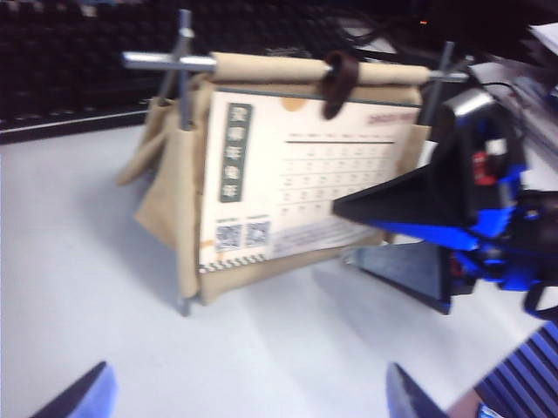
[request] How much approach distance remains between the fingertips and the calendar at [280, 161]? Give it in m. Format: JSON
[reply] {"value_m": 0.170}
